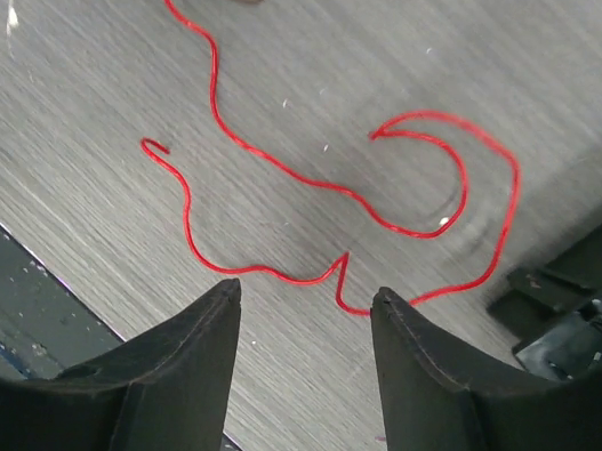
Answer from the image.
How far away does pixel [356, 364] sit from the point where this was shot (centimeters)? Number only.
26.8
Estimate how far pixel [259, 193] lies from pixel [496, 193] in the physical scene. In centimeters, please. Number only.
13.6
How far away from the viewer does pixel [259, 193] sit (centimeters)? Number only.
26.4
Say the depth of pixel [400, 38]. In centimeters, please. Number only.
25.0
